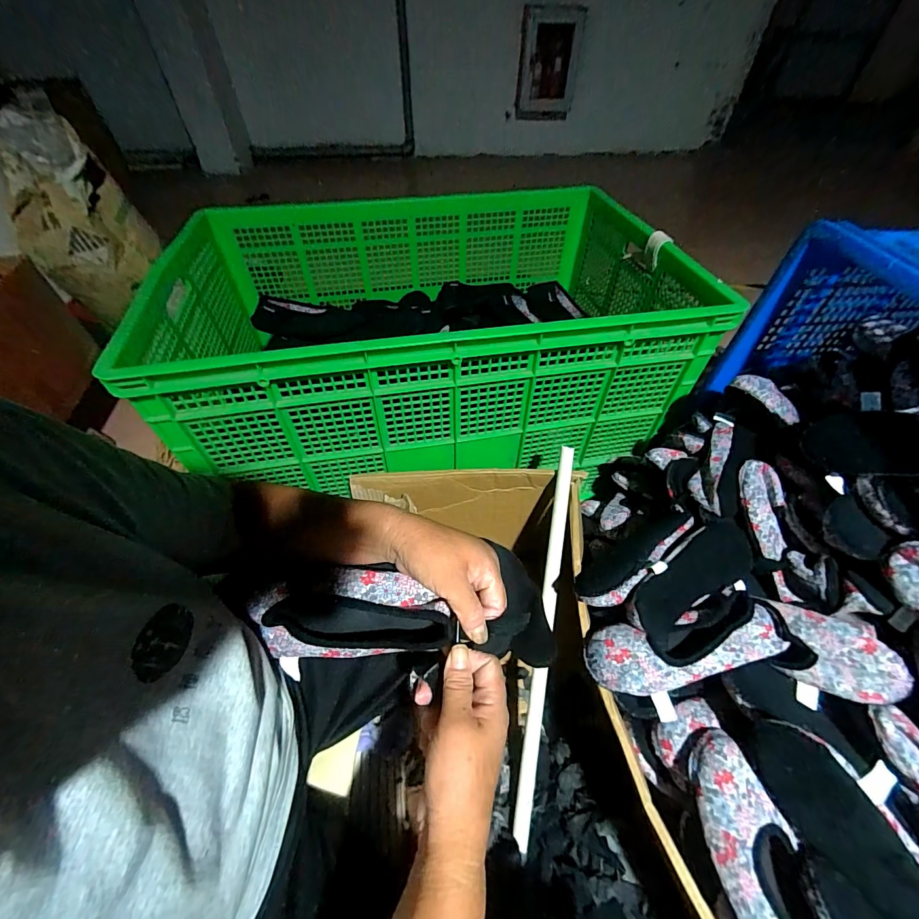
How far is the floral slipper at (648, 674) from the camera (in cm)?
52.1
